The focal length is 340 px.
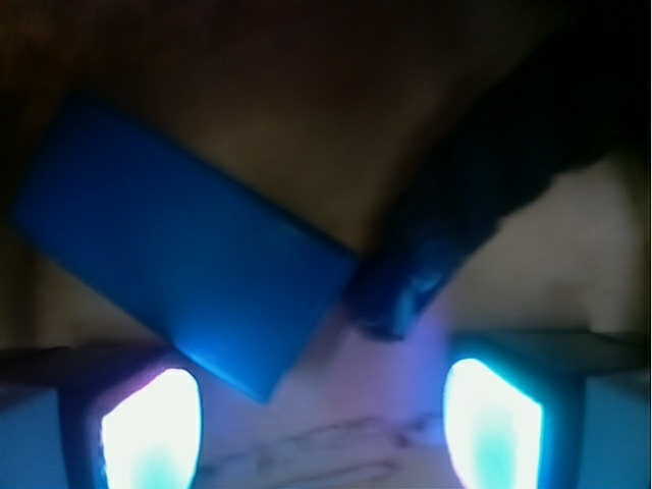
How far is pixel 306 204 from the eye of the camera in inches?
2.71

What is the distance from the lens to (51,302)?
80mm

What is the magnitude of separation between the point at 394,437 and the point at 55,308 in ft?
0.280

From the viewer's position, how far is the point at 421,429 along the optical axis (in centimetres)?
6.6

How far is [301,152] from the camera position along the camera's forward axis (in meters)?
0.069

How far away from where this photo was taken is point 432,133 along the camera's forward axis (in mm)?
65

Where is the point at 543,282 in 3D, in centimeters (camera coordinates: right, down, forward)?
(4.5, 0.6, 6.2)

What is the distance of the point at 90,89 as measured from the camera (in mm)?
76

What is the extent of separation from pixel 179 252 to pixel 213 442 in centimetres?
4.3

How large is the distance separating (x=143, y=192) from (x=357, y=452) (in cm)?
7.2

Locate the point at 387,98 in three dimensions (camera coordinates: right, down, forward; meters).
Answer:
(0.015, -0.030, 0.066)

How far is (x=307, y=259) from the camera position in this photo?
2.65 inches

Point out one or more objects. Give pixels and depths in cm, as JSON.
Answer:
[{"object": "blue block", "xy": [177, 238], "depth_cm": 7.1}]

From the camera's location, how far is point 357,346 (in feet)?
0.223

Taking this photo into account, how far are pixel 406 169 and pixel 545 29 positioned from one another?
4.0 cm
